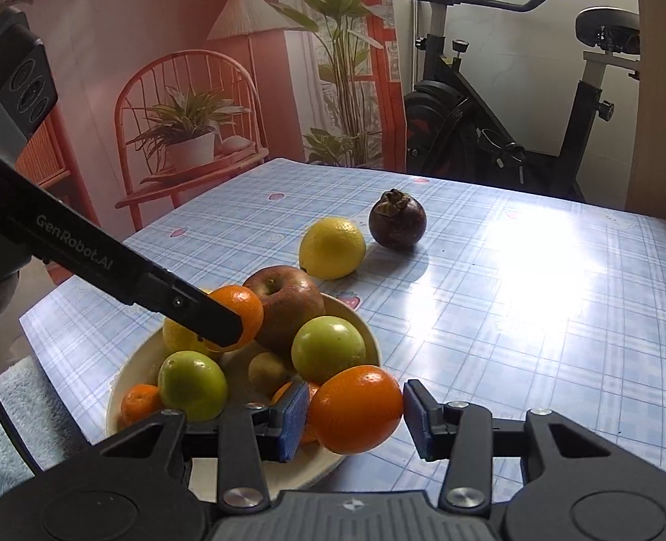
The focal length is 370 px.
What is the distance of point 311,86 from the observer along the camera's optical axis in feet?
3.47

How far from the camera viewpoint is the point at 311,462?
0.630ft

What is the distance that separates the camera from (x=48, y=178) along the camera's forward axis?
78.0 centimetres

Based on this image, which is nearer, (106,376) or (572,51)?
(106,376)

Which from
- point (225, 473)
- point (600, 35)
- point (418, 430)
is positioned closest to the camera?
point (225, 473)

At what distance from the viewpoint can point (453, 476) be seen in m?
0.06

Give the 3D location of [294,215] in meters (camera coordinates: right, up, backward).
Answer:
(-0.053, 0.076, -0.514)

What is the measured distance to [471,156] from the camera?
3.874 feet

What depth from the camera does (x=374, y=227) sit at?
0.38m

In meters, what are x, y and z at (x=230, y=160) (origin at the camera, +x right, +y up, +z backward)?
(-0.296, 0.318, -1.040)

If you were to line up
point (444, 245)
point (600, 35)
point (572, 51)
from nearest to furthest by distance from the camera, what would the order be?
point (444, 245) → point (600, 35) → point (572, 51)

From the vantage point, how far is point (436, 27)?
3.474 feet

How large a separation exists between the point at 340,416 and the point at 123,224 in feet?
3.38

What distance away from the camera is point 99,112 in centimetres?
79.0

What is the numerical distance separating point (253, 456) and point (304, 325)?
169 mm

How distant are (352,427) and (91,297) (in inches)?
17.08

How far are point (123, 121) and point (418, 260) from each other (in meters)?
0.88

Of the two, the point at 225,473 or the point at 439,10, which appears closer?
the point at 225,473

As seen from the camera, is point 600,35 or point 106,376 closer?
point 106,376

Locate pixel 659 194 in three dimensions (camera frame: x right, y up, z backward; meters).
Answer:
(0.521, 0.135, -0.432)

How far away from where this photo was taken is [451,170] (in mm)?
1278

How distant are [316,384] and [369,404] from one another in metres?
0.10

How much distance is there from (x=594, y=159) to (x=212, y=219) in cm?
124.8
